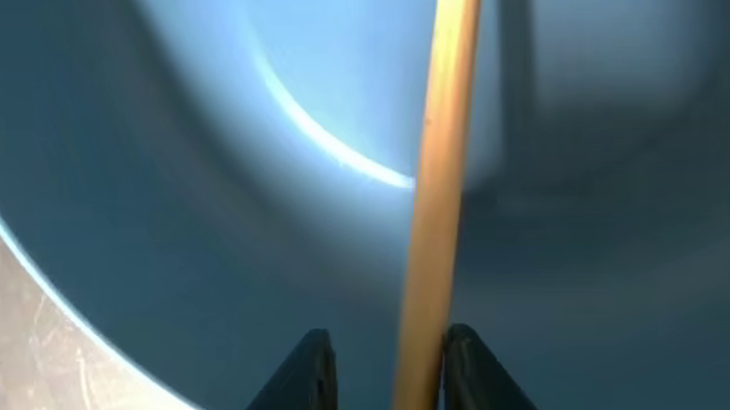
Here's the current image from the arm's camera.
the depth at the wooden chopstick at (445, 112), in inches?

3.5 in

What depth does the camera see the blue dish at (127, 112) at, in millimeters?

124 mm

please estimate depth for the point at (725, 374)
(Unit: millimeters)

99 mm

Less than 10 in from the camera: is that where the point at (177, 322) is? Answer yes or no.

yes

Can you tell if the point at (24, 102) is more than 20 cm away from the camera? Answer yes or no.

no

